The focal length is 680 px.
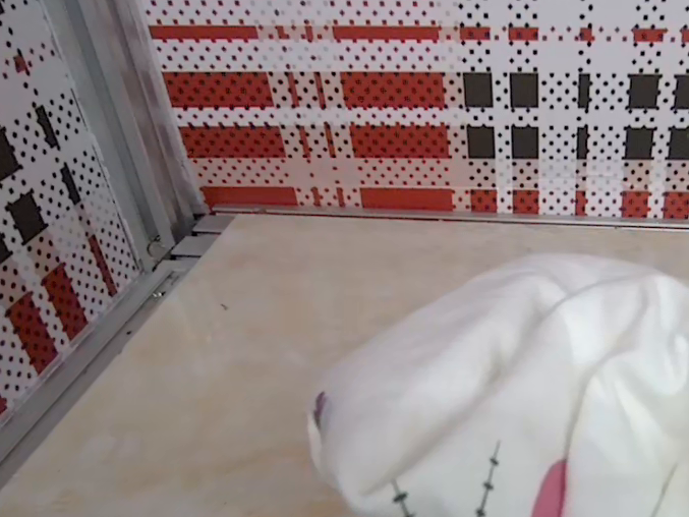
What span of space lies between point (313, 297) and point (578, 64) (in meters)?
0.220

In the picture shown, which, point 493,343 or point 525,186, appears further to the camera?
point 525,186

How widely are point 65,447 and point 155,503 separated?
5.8cm

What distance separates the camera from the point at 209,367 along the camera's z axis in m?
0.372

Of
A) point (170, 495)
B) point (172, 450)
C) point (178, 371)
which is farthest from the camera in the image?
point (178, 371)

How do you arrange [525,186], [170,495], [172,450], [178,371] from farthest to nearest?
1. [525,186]
2. [178,371]
3. [172,450]
4. [170,495]

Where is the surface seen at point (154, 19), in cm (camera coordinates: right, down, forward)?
(-10.9, -13.7, 51.0)

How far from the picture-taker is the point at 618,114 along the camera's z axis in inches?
17.64

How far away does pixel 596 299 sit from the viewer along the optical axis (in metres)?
0.158

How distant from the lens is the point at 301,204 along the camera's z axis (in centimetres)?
55.2

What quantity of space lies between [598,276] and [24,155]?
0.363 meters

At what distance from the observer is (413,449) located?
13.2cm

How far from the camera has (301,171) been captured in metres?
0.539

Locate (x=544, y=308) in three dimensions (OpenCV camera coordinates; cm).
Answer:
(5.2, 1.2, 17.1)

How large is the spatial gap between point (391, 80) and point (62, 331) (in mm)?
253

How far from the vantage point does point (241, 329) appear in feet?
1.306

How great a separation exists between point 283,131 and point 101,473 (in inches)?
10.70

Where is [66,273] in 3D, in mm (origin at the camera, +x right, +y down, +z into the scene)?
(-160, 13, 492)

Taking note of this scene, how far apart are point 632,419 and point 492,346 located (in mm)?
37

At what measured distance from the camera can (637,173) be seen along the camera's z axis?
46.2cm

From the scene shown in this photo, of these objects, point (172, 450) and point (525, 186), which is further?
point (525, 186)

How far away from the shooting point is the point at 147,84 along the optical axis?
1.693 feet
